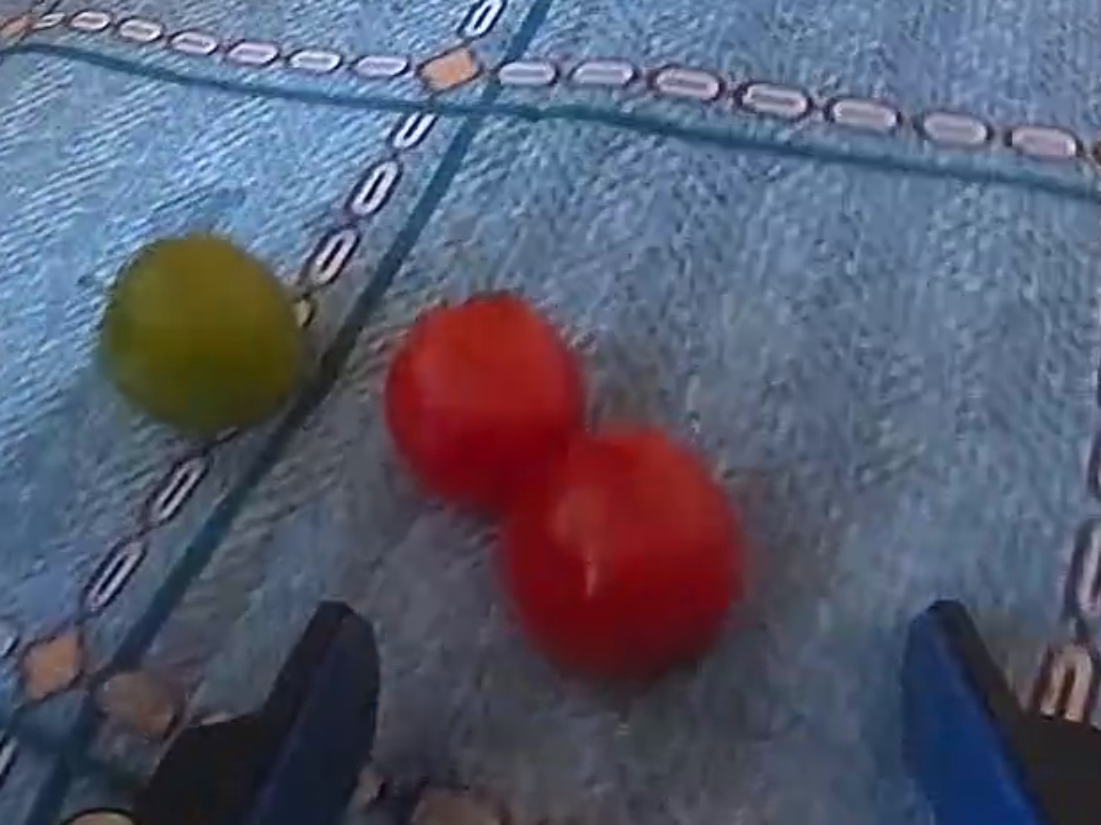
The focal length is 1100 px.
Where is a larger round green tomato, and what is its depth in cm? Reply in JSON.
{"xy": [203, 337], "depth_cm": 14.2}
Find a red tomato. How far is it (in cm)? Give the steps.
Pixel: (627, 538)
Edge pixels: (545, 652), (705, 467)
Apparent size = √((705 - 545)² + (652 - 467)²) = 245 px
Physical size ≈ 2.7 cm
Depth = focal length × physical size / apparent size = 1100 × 2.7 / 245 = 12.1 cm
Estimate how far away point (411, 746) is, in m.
0.124
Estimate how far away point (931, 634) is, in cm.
10.6
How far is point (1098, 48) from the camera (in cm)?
18.6
